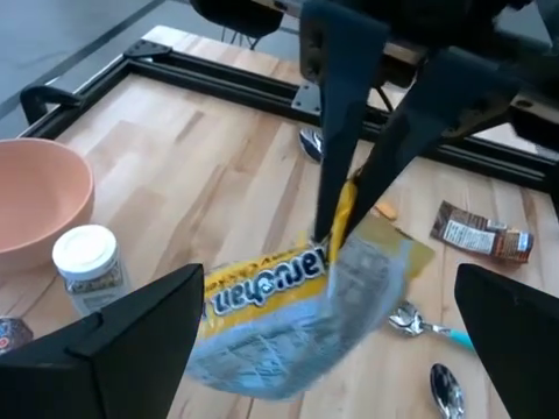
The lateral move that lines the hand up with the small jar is 0.170 metres left.
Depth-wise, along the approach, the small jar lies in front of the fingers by 0.155 metres.
